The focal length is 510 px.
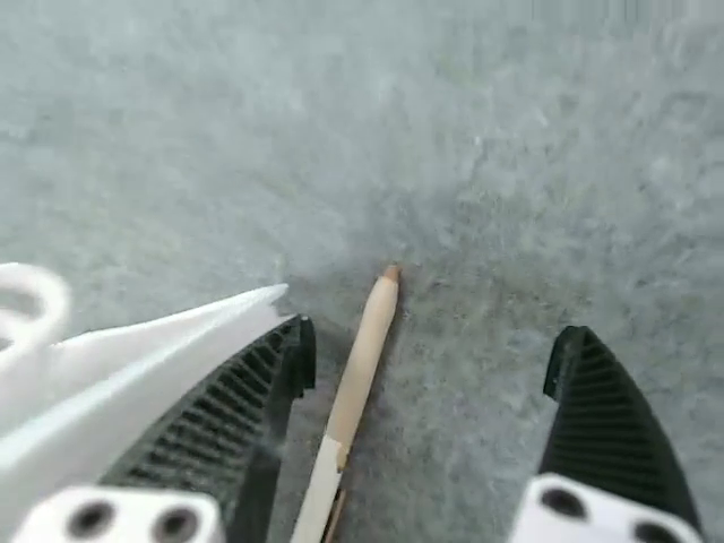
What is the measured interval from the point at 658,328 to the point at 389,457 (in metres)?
0.103

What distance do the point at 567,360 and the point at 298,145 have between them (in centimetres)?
13.6

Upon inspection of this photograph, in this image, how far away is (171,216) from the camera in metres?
0.221

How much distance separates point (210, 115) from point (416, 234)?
10.3 cm

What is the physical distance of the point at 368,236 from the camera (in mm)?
199

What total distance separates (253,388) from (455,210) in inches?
4.38

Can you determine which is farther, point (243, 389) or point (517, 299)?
point (517, 299)

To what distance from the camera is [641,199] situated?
6.96 inches

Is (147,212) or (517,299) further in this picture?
(147,212)

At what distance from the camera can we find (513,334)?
0.604 feet

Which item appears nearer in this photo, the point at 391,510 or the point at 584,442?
the point at 584,442

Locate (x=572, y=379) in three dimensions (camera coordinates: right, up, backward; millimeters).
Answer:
(46, -24, -110)

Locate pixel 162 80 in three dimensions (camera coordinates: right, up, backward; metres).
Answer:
(-0.085, 0.082, -0.228)

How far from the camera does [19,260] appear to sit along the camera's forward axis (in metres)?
0.238

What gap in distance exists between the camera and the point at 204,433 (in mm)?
93

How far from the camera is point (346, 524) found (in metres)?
0.194

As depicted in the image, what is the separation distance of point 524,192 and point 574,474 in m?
0.123

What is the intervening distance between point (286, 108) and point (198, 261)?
74mm

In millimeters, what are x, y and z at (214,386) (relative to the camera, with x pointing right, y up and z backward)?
(-29, -25, -107)

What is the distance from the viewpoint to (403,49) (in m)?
0.202

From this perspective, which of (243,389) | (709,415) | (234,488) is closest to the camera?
(234,488)

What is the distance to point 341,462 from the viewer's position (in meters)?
0.190

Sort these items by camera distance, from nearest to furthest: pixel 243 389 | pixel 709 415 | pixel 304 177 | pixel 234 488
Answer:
pixel 234 488, pixel 243 389, pixel 709 415, pixel 304 177
